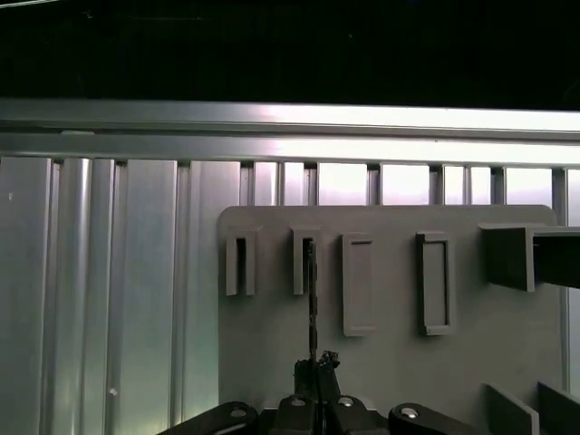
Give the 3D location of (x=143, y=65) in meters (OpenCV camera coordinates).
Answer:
(-0.404, -0.437, 0.993)

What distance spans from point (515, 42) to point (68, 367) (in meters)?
1.281

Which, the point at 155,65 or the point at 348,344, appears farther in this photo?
the point at 155,65

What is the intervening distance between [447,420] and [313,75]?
1014 mm

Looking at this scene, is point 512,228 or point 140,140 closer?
point 512,228

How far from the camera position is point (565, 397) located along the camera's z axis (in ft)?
0.644

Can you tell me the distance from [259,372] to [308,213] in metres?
0.099

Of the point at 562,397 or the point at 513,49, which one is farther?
the point at 513,49

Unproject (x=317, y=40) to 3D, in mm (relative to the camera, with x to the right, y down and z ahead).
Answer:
(82, -516, 1012)

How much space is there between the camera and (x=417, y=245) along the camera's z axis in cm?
21.6

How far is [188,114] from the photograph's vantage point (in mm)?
221

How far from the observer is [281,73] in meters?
0.999

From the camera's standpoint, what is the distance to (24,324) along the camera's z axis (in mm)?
217

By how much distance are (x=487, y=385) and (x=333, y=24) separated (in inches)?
40.93

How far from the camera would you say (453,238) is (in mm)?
218

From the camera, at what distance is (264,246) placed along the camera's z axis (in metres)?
0.216

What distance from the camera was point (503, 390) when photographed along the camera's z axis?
0.678 feet

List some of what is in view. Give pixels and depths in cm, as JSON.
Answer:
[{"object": "grey fixture plate", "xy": [389, 381], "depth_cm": 21.5}]
